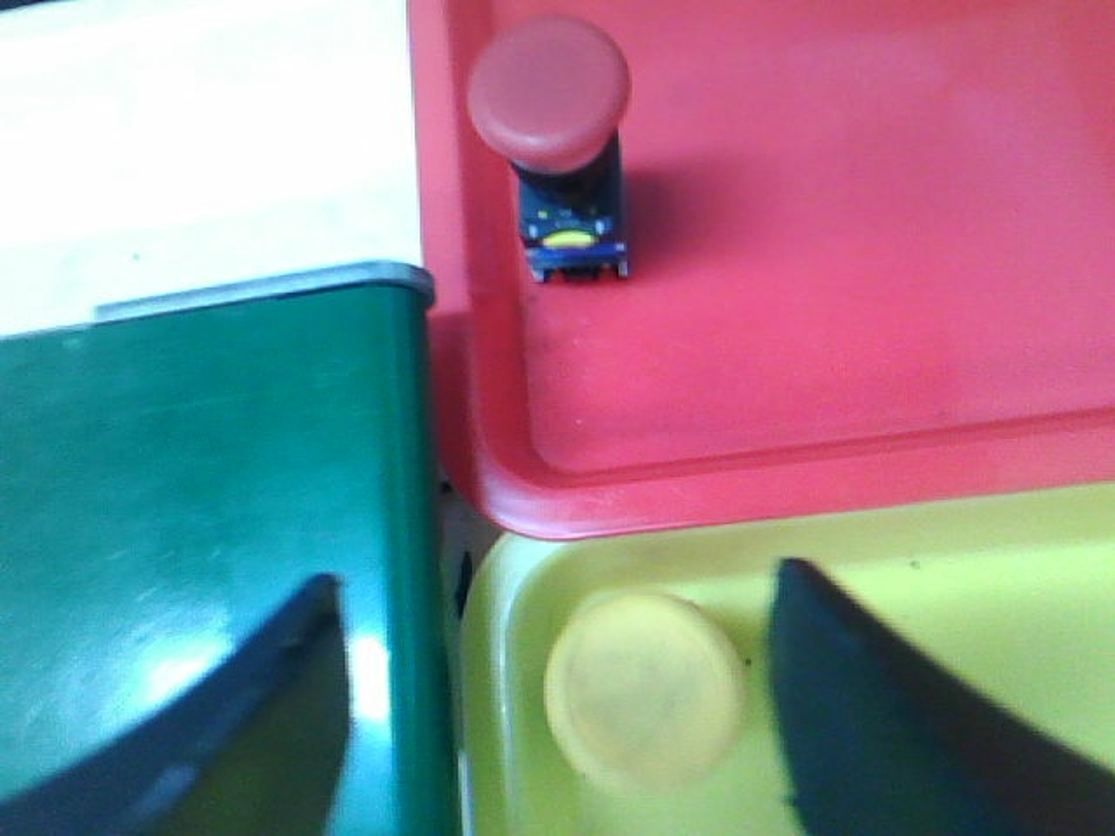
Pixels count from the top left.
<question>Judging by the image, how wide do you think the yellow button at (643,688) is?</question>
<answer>3.8 cm</answer>
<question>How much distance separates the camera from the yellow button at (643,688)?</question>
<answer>16.4 cm</answer>
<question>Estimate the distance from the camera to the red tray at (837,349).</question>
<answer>25.6 cm</answer>
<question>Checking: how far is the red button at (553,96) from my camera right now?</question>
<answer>20.3 cm</answer>
